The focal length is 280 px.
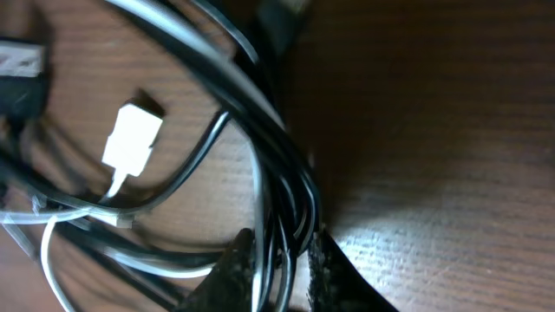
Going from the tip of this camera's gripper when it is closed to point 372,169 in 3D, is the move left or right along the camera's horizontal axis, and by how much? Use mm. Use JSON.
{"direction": "right", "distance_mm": 28}

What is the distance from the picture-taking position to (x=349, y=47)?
0.067 metres

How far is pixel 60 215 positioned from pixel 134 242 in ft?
0.110

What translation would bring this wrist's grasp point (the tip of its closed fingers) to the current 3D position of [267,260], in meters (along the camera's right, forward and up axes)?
(-0.002, 0.001, -0.001)

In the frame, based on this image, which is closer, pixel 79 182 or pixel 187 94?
pixel 187 94

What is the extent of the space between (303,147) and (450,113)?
0.125 feet

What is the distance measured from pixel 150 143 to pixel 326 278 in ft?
0.228

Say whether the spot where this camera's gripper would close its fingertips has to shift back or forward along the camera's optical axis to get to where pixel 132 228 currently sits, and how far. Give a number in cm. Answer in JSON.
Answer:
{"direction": "forward", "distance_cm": 3.1}

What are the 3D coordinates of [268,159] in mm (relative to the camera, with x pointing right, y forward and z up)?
(-2, 78, -1)

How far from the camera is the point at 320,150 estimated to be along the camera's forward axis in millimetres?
82

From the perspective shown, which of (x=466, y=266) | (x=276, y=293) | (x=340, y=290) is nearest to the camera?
(x=340, y=290)

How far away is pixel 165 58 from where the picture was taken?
3.24 inches

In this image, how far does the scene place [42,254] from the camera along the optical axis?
0.514 feet

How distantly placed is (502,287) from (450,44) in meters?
0.076

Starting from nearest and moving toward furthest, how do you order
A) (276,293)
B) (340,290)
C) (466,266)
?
(340,290) < (466,266) < (276,293)

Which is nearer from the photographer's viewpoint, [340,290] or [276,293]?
[340,290]

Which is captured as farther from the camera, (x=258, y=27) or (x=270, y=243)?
(x=270, y=243)

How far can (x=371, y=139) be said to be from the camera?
76 mm

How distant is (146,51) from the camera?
8.3cm

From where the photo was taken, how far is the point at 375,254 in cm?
9.4

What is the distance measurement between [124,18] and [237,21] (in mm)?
33

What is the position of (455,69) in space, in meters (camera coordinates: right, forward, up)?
(0.041, 0.063, 0.019)

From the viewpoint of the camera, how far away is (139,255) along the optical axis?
0.128 metres

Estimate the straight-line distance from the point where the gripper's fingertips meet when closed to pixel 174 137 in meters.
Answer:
0.053

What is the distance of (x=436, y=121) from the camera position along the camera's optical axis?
69 mm

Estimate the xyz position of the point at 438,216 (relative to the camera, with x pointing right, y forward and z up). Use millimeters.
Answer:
(47, 81, -18)
